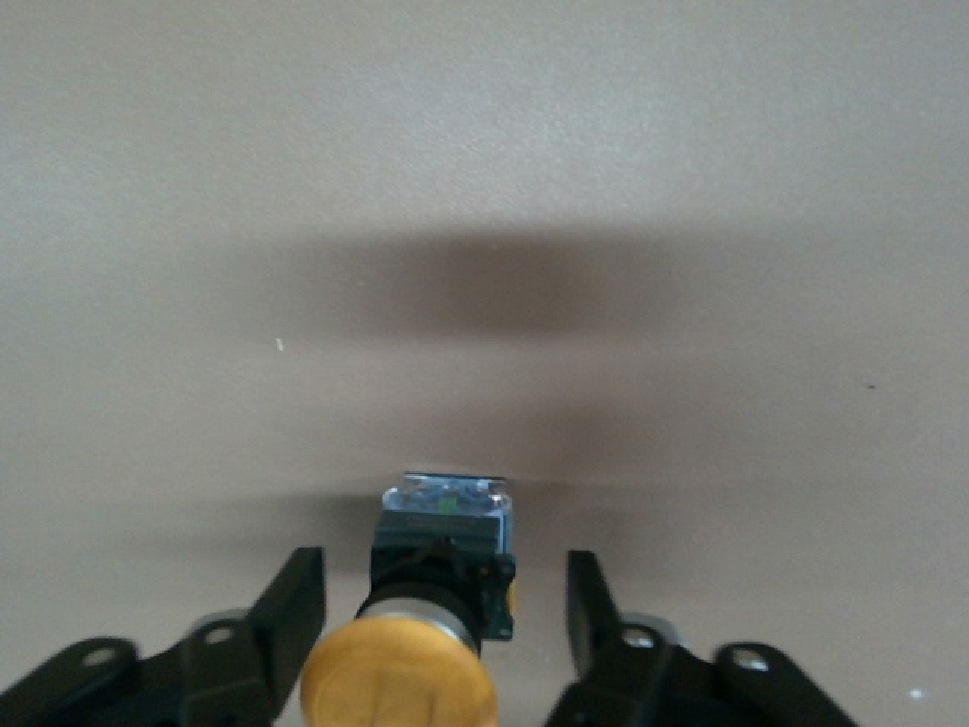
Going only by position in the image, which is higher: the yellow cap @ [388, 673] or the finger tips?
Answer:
the finger tips
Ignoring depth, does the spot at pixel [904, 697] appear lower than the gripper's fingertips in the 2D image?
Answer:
yes
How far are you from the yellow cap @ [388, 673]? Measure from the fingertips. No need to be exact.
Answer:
about 2 in
